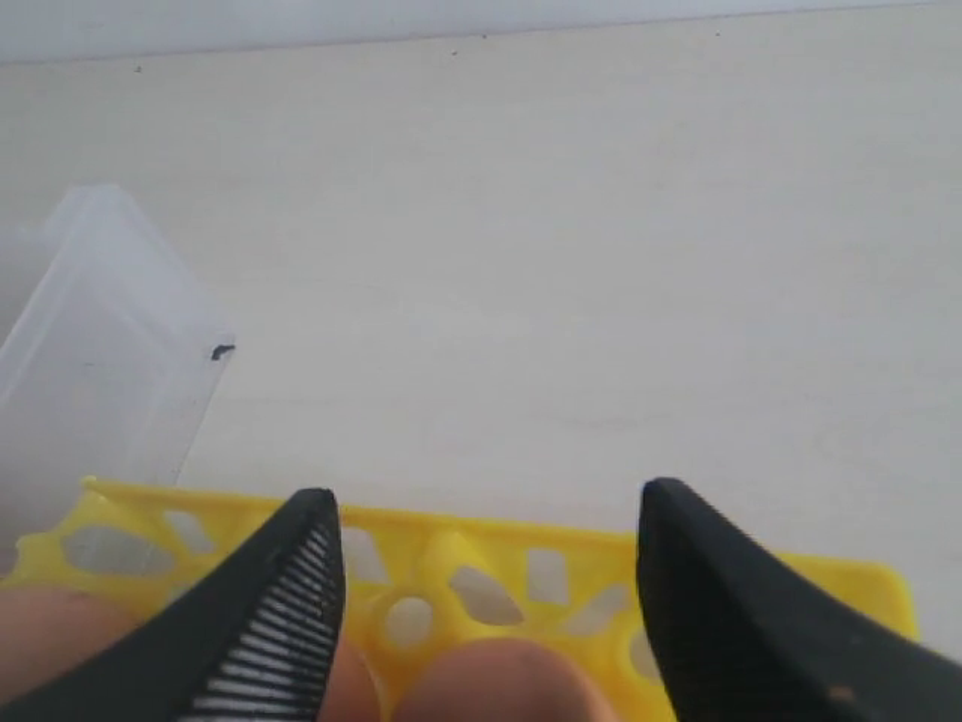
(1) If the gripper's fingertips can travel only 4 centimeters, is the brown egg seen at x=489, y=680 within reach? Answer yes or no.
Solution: Yes
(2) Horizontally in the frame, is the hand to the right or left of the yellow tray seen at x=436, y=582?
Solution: right
